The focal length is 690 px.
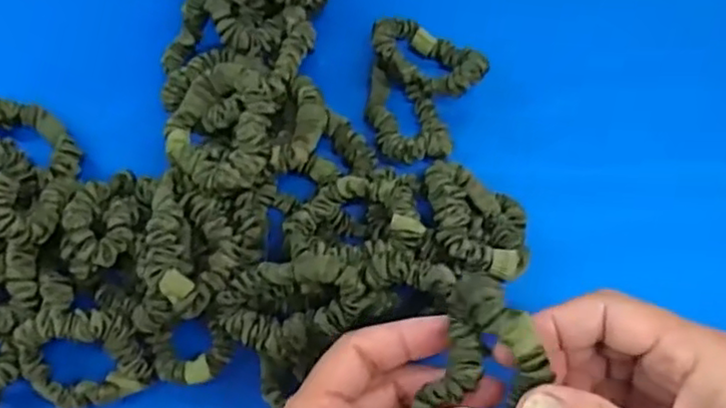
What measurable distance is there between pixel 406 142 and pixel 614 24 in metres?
0.277

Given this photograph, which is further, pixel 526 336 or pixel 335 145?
pixel 335 145

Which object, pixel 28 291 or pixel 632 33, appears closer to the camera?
pixel 28 291

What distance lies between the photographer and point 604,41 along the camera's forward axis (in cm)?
56.4

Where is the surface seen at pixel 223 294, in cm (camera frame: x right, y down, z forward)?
(-6.9, 4.5, 34.6)

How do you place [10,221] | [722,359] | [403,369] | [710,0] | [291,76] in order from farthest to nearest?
[710,0]
[291,76]
[10,221]
[403,369]
[722,359]

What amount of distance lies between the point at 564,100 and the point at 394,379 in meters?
0.355

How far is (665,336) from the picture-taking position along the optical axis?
0.801 feet

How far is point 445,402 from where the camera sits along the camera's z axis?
0.272 metres

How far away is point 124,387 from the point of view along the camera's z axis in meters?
0.358

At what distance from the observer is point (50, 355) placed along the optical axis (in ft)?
1.212

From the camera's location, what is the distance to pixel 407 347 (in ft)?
0.932

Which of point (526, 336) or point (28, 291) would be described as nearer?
point (526, 336)

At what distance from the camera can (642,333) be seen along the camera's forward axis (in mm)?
250

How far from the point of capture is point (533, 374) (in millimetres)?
256

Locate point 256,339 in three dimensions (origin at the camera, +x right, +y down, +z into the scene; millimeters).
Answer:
(-52, 66, 338)

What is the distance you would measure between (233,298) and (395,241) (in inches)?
3.39

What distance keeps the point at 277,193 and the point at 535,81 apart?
11.34 inches

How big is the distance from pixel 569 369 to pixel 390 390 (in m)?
0.075

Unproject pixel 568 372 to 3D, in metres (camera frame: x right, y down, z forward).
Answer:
(0.084, 0.069, 0.278)

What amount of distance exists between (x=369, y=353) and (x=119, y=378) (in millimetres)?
151

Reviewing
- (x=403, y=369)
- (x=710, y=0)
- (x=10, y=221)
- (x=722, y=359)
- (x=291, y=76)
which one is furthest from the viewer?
(x=710, y=0)

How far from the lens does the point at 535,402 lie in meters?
0.243
